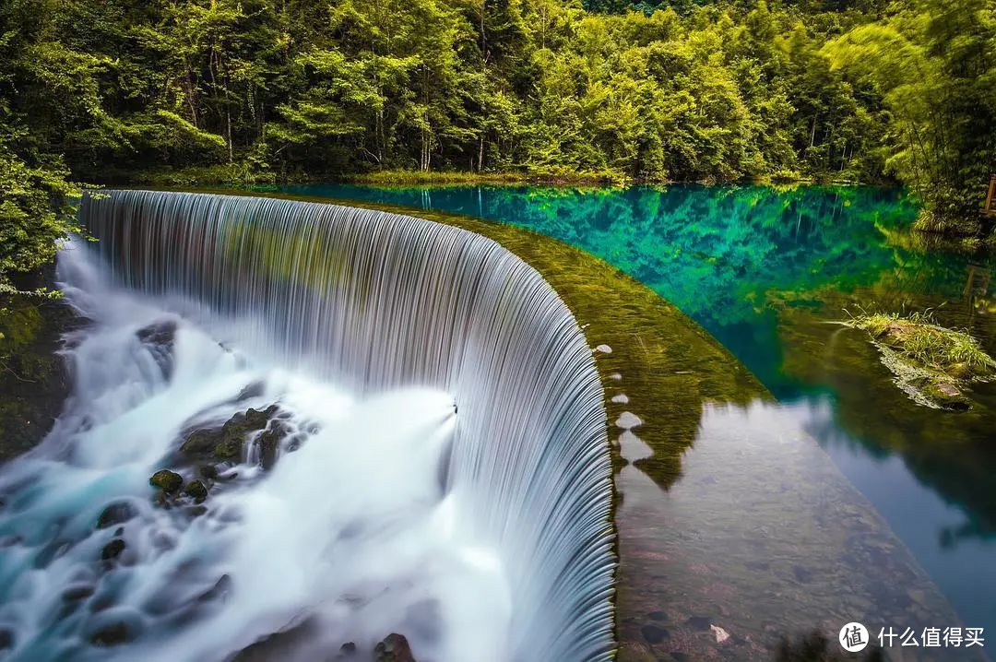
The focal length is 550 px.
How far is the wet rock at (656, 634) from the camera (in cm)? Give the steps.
Edge pixels: (640, 629), (668, 637)
Actual span ~ 11.9 cm
Span in the image = sqrt((668 - 640)**2 + (637 - 629)**2) = 29 px
Depth = focal length * actual span / span in the image = 550 * 11.9 / 29 = 225.7 cm
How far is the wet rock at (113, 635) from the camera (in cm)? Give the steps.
Edge pixels: (89, 640), (130, 629)
Actual span ~ 38.5 cm
Span in the image = sqrt((130 - 89)**2 + (640 - 629)**2) = 42 px
Depth = focal length * actual span / span in the image = 550 * 38.5 / 42 = 504.2 cm
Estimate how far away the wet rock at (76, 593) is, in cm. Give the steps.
Edge pixels: (62, 596), (94, 588)
Actual span ~ 32.5 cm
Span in the image = sqrt((94 - 62)**2 + (596 - 588)**2) = 33 px
Depth = focal length * actual span / span in the image = 550 * 32.5 / 33 = 541.7 cm
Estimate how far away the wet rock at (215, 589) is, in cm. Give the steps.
Edge pixels: (200, 601), (229, 575)
Actual span ~ 38.6 cm
Span in the image = sqrt((229 - 200)**2 + (601 - 575)**2) = 39 px
Depth = focal length * actual span / span in the image = 550 * 38.6 / 39 = 544.4 cm
